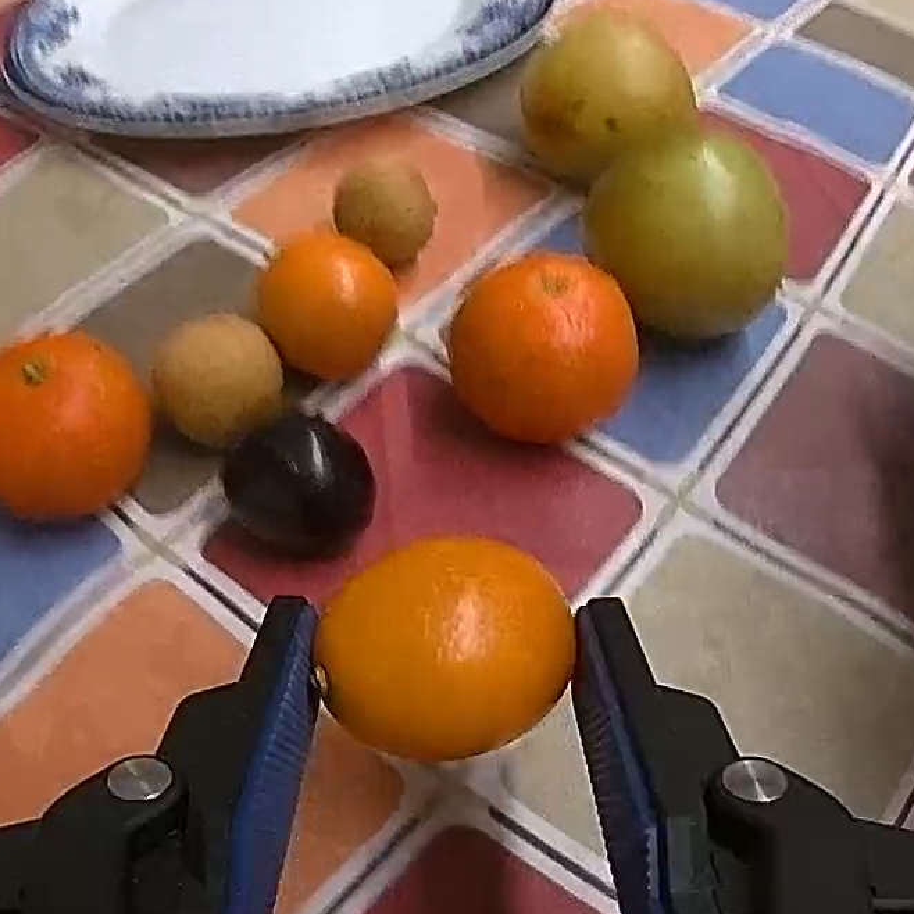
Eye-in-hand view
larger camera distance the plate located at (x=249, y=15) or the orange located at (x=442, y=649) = plate
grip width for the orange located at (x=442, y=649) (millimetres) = 34
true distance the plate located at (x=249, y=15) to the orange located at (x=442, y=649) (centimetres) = 28.7
